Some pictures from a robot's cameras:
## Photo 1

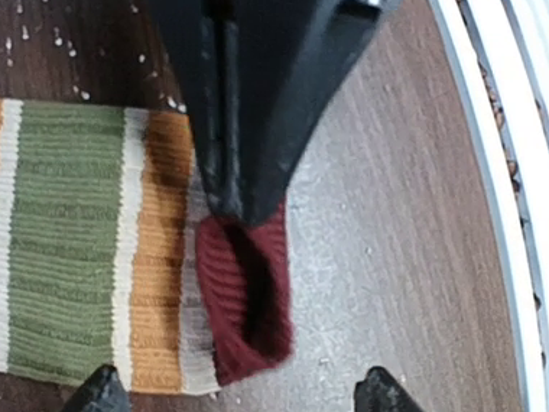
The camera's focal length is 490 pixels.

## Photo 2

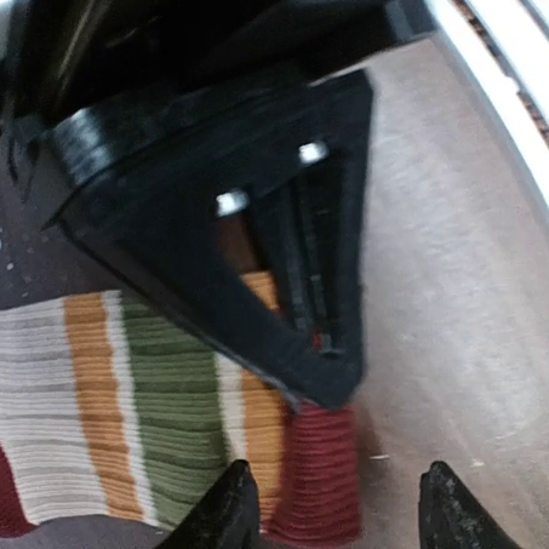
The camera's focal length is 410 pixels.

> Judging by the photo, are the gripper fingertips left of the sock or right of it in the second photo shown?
right
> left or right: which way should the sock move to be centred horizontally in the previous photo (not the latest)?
right
